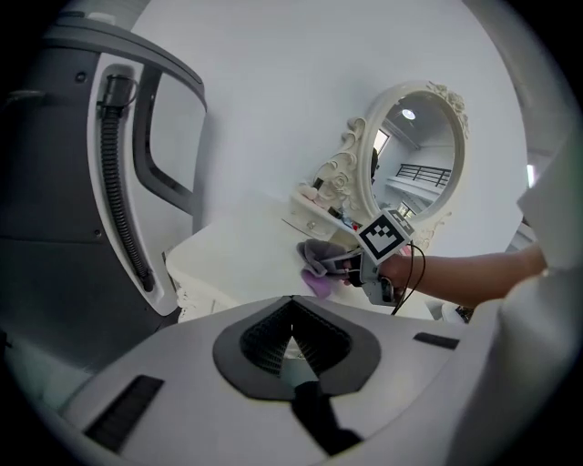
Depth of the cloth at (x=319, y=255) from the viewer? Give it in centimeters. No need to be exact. 31 cm
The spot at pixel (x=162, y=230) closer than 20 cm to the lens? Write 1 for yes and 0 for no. 0
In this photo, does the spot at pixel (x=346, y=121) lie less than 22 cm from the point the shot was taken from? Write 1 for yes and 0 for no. 0
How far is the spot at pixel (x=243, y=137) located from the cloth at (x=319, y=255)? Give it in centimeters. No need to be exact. 50 cm
